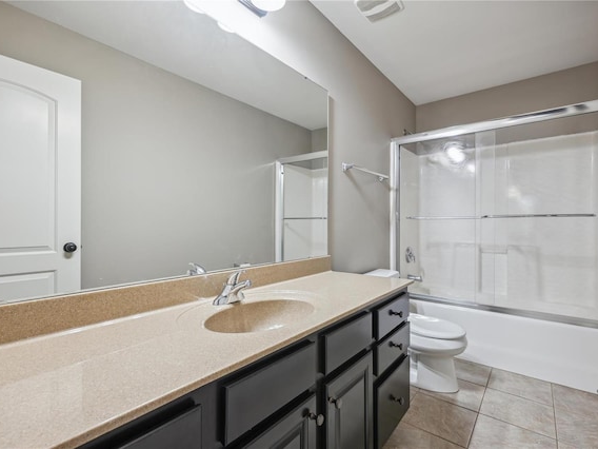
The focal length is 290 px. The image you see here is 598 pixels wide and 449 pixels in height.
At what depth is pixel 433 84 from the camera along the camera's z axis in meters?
2.78

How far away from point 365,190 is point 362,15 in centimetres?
116

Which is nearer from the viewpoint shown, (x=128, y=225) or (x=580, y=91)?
(x=128, y=225)

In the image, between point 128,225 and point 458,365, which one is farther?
point 458,365

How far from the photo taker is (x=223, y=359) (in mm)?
645

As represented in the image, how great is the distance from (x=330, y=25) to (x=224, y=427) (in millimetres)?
2217

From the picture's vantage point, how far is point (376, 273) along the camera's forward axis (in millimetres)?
2278

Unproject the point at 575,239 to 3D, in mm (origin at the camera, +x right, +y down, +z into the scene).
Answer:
(2244, 124, 2311)

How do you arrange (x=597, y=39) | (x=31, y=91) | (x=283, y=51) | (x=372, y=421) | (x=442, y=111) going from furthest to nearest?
(x=442, y=111)
(x=597, y=39)
(x=283, y=51)
(x=372, y=421)
(x=31, y=91)

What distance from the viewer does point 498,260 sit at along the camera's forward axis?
8.54ft

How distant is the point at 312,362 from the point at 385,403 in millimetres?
664

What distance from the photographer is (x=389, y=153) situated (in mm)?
2655

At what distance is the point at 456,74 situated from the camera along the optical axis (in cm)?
258

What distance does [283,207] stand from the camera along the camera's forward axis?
1.57 metres

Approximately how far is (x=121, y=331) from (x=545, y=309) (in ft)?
9.99

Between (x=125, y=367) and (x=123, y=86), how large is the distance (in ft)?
2.80

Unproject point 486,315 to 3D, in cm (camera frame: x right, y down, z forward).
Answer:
(149, 72, 227)

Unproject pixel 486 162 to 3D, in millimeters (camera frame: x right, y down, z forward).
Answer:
(1723, -564, 2630)

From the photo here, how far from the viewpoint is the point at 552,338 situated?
2011 mm

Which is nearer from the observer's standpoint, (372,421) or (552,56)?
(372,421)

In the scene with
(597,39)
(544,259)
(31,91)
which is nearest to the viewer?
(31,91)

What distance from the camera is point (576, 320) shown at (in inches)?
76.9

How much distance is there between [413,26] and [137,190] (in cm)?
205
